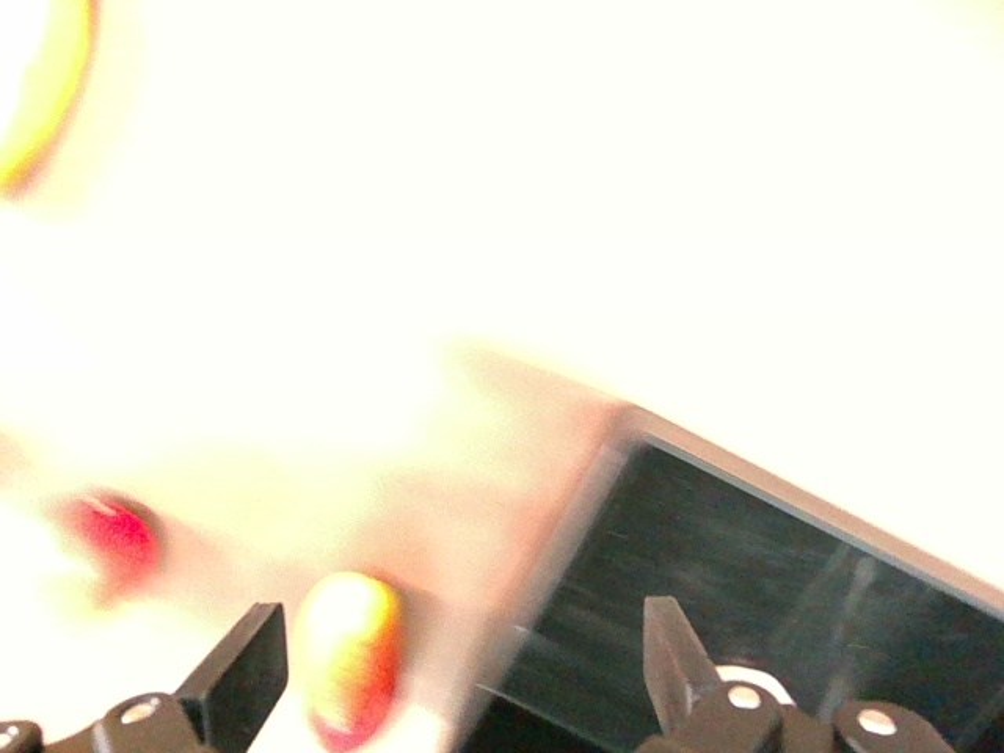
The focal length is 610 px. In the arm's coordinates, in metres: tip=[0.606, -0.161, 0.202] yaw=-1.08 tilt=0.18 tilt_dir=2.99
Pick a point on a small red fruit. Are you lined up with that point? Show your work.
Small red fruit: at (110, 540)
Where the gripper would land: (527, 404)
Gap right in the picture: about -0.273 m
Gap up in the picture: about -0.087 m
Picture right, in the arm's axes = (cos(yaw), sin(yaw)) = (cos(-1.08), sin(-1.08)) = (0.471, -0.882)
Picture up, in the arm's axes = (-sin(yaw), cos(yaw)) = (0.882, 0.471)
Move = gap right * picture right + gap up * picture up = -0.273 * (0.471, -0.882) + (-0.087) * (0.882, 0.471) = (-0.205, 0.200) m
Goal = tip + move = (0.606, -0.161) + (-0.205, 0.200) = (0.401, 0.039) m
Length of the move = sqrt((-0.205)^2 + 0.200^2) = 0.286 m
Lined up (within 0.02 m)? 0.286 >= 0.02, so no
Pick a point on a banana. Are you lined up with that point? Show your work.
Banana: at (40, 94)
Where the gripper would land: (527, 404)
Gap right in the picture: about -0.275 m
Gap up in the picture: about 0.186 m
Picture right, in the arm's axes = (cos(yaw), sin(yaw)) = (cos(-1.08), sin(-1.08)) = (0.471, -0.882)
Picture up, in the arm's axes = (-sin(yaw), cos(yaw)) = (0.882, 0.471)
Move = gap right * picture right + gap up * picture up = -0.275 * (0.471, -0.882) + 0.186 * (0.882, 0.471) = (0.035, 0.330) m
Goal = tip + move = (0.606, -0.161) + (0.035, 0.330) = (0.641, 0.169) m
Length of the move = sqrt(0.035^2 + 0.330^2) = 0.332 m
Lined up (within 0.02 m)? 0.332 >= 0.02, so no
